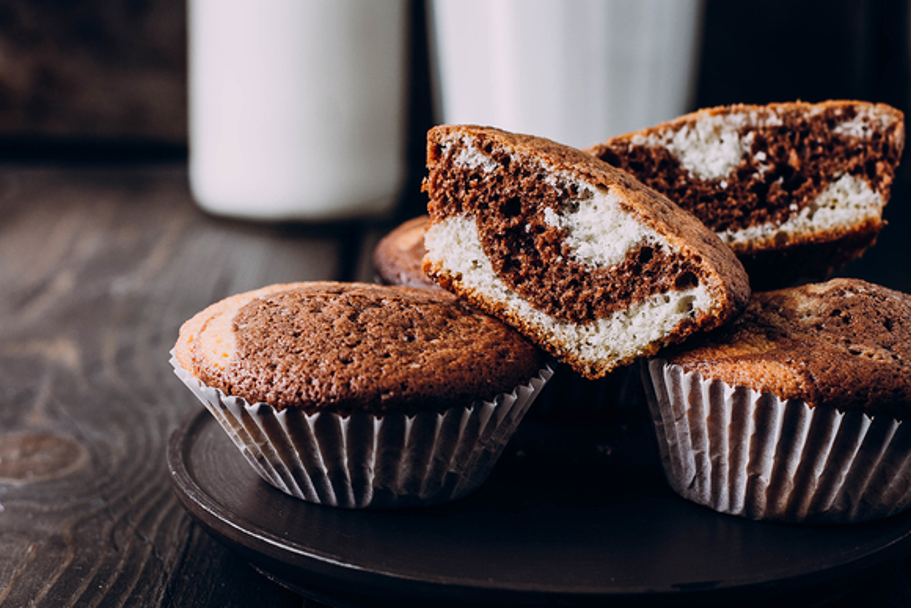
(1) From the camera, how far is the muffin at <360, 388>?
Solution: 22.8 cm
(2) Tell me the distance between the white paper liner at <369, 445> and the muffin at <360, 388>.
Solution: 1.2 cm
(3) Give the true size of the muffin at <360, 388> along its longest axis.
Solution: 6.5 cm
